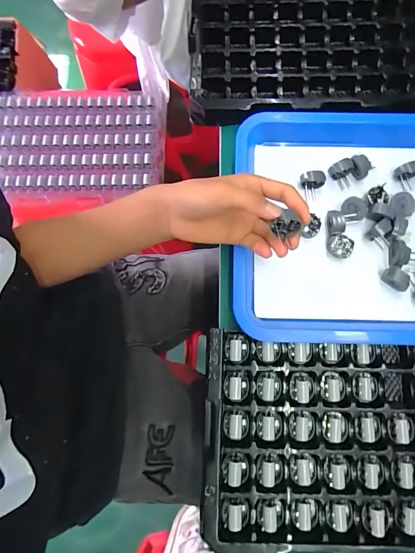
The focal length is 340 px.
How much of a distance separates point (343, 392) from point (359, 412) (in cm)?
2.2

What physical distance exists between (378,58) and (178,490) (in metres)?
0.625

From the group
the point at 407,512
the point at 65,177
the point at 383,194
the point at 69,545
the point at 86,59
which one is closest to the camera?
the point at 407,512

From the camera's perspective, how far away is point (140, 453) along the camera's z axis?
46.7 cm

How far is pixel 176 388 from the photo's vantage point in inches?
20.00

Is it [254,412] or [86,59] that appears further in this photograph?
[86,59]

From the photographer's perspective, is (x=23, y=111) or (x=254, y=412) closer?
(x=254, y=412)

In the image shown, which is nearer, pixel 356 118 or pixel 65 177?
pixel 356 118

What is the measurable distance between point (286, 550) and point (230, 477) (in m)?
0.074

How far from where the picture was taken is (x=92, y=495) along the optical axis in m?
0.466

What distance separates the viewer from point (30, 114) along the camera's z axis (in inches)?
26.93

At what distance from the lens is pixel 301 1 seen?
409 mm

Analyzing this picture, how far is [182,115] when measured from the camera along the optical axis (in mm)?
1167

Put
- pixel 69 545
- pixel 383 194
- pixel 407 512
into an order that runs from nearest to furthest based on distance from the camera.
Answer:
pixel 407 512, pixel 383 194, pixel 69 545

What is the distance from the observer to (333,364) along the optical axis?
0.345 m

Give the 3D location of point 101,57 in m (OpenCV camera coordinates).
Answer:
(-0.239, -0.500, 0.755)

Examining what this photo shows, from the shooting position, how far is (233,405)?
1.134 ft

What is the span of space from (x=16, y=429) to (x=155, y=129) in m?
0.544

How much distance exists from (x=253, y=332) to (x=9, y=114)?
66.8cm

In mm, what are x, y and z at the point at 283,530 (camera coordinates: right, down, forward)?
(72, 232, 325)

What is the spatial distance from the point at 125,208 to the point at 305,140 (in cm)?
23.2

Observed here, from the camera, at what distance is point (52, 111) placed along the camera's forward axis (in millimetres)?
681

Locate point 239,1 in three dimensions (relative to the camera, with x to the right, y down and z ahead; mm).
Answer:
(44, -368, 421)
